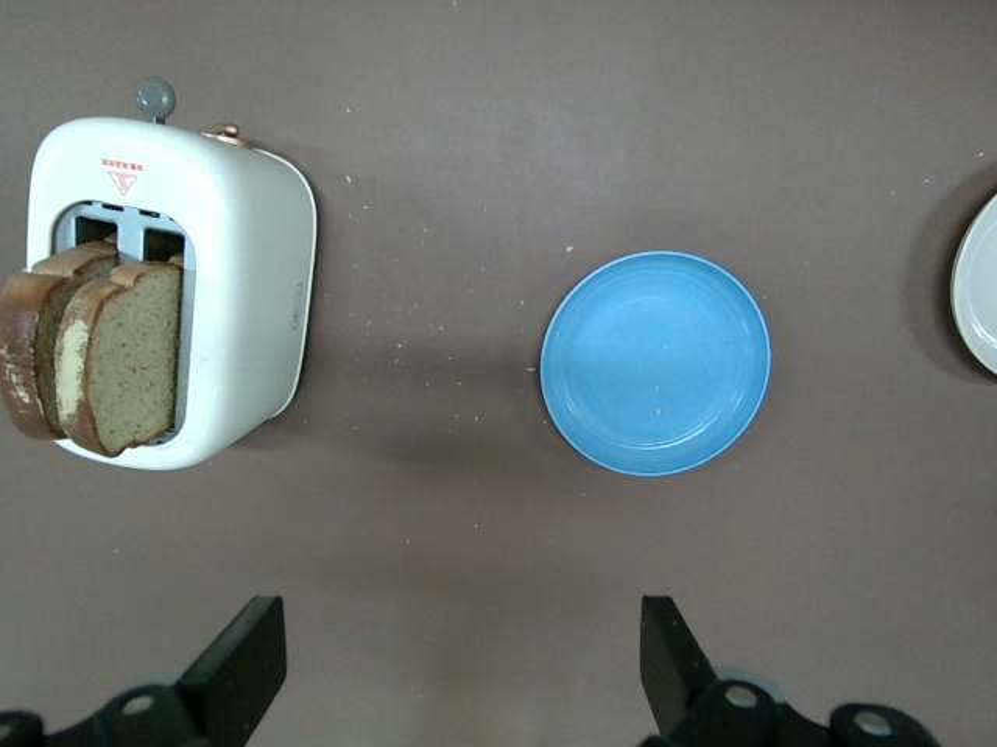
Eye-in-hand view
Would you need to subtract from the white toaster's x-coordinate to reach the centre's x?
A: no
B: yes
A: no
Which direction of camera yaw, left or right, would bring the white toaster closer to the middle of the image?
A: right
B: left
B: left
After a quarter turn to the left, which edge would the blue plate near (656, 358) be closer to, the bottom or top?
A: top
B: bottom
A: top
